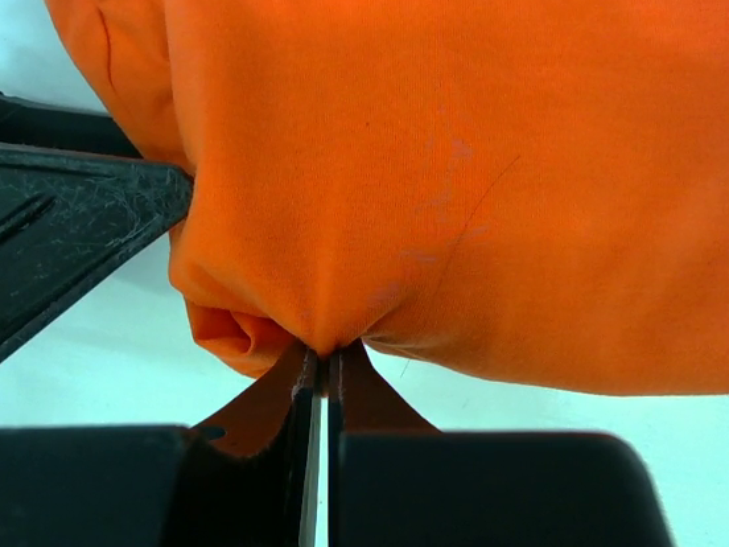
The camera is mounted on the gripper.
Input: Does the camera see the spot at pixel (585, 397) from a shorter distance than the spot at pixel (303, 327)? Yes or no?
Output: no
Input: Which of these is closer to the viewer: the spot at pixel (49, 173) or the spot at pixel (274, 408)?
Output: spot at pixel (274, 408)
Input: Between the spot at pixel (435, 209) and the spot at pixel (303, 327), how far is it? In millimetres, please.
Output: 41
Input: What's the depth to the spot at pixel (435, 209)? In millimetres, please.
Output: 124
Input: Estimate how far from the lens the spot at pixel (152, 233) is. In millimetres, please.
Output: 135
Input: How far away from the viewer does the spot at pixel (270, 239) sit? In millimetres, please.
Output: 121
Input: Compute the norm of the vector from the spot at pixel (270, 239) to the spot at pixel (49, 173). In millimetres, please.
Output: 56
